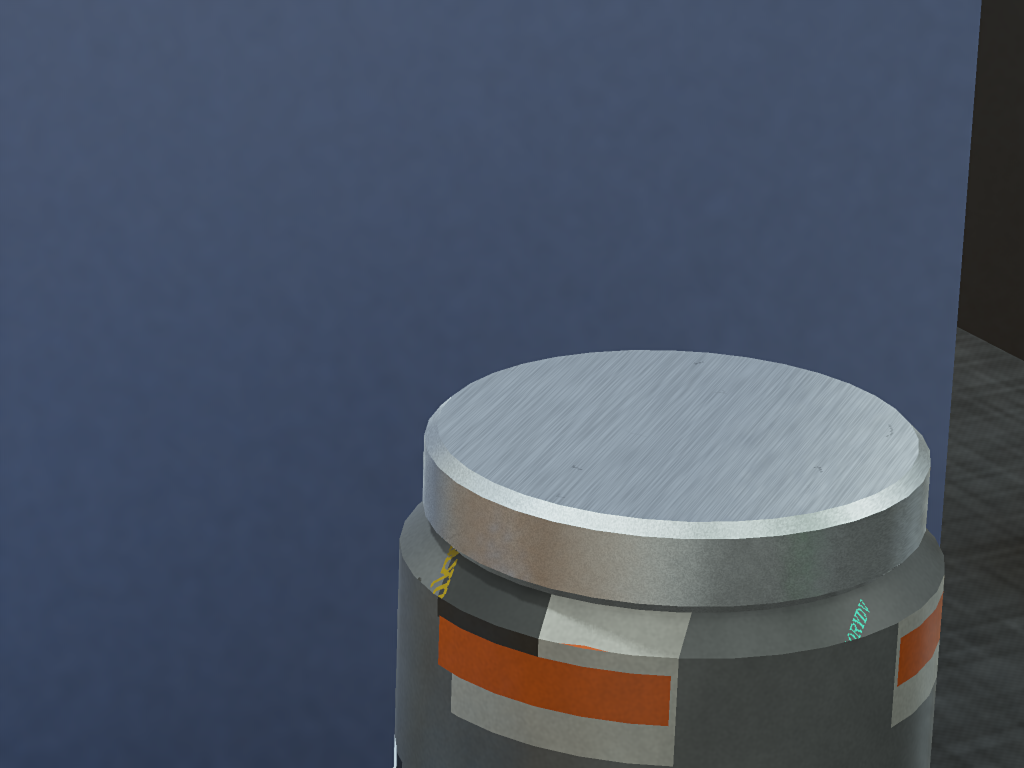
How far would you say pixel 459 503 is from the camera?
0.61 metres

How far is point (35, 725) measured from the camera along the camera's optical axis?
2.545 feet

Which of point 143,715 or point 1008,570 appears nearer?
point 143,715

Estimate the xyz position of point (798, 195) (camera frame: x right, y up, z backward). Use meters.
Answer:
(0.057, 0.037, -0.782)

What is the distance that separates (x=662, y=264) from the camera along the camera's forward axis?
2.554ft

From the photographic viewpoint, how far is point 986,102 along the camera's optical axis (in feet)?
4.98

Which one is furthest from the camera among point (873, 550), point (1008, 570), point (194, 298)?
point (1008, 570)

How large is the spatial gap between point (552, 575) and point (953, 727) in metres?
0.30

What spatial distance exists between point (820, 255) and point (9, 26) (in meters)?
0.17

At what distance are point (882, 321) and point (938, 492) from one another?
0.04 m

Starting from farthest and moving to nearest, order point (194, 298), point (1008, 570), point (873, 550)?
point (1008, 570) → point (194, 298) → point (873, 550)

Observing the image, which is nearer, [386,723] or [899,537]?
[899,537]

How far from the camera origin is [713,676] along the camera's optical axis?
597mm

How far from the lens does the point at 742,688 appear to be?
0.60 m

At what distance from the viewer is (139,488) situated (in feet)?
2.51

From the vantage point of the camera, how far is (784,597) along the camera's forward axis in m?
0.60

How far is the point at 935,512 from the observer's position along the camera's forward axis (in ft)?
2.67

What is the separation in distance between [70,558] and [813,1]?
0.18 meters

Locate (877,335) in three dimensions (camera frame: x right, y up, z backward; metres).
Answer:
(0.074, 0.010, -0.797)

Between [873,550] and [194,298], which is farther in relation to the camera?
[194,298]

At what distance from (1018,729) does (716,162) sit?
0.18 m

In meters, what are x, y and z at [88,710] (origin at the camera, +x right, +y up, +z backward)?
(-0.083, -0.064, -0.778)

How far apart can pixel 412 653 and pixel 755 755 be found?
59 millimetres
